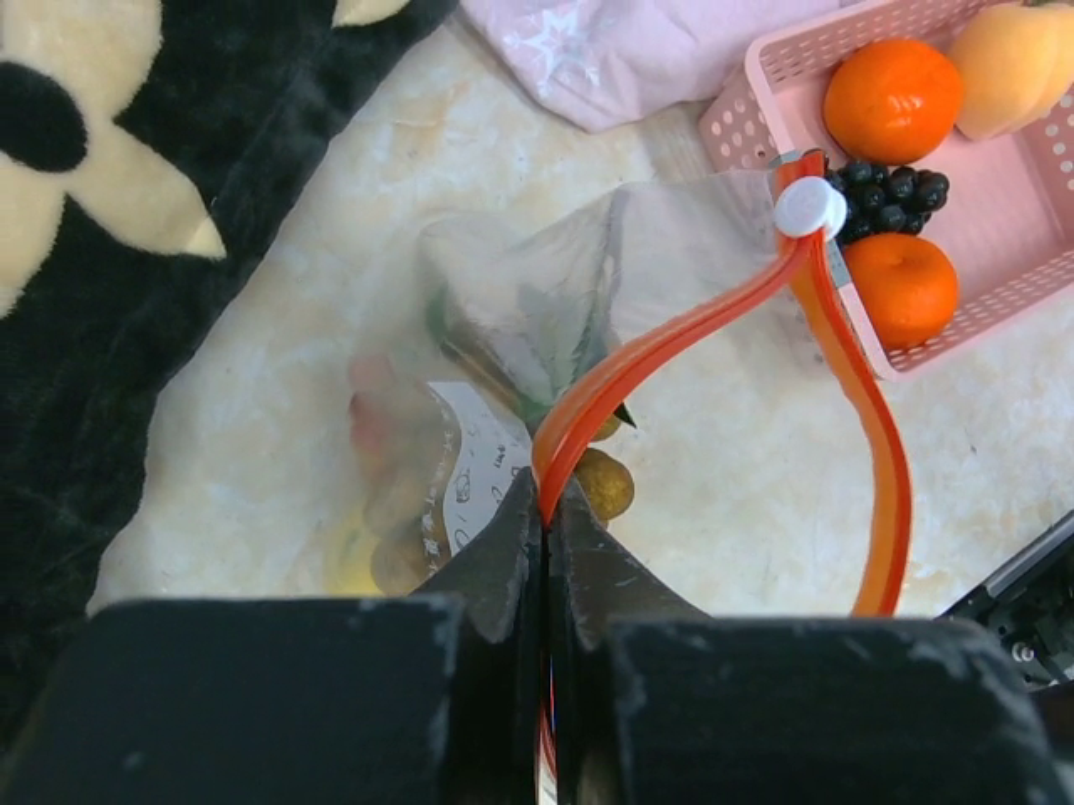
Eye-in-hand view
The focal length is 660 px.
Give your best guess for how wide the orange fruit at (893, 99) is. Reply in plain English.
Approximately 3 inches.
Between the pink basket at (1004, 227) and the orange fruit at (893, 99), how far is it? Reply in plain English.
I'd say 6 inches.
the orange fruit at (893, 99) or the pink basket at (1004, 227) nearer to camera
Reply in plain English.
I'd say the orange fruit.
